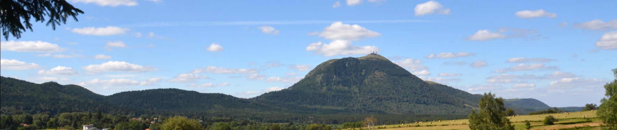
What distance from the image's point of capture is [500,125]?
7050cm

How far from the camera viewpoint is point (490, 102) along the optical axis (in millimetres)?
71938

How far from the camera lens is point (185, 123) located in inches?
2928

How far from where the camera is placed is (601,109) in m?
58.6

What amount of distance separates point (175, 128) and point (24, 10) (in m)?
62.8

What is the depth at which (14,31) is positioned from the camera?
12055 millimetres

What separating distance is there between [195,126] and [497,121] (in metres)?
44.2

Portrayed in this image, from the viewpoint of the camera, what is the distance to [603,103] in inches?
2299

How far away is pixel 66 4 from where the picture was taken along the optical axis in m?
12.3

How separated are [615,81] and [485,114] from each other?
58.0 ft

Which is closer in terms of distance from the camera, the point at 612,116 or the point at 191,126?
the point at 612,116

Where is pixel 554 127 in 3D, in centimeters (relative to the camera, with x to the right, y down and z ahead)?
(3840, 975, 7812)

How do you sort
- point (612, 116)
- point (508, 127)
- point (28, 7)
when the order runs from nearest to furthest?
point (28, 7), point (612, 116), point (508, 127)

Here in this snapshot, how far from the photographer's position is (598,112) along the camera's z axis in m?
60.0

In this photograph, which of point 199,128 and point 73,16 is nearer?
point 73,16

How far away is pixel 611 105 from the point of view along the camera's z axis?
184 ft

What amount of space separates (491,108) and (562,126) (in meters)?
15.8

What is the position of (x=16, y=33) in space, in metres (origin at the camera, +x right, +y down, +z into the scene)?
(-7.10, -0.75, 12.19)

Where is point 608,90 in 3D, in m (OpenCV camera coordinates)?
(35.16, 2.99, 58.69)

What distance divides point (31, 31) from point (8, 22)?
22.0 inches

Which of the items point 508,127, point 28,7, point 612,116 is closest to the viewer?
point 28,7

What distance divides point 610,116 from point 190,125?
5492cm

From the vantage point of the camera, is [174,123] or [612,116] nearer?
[612,116]
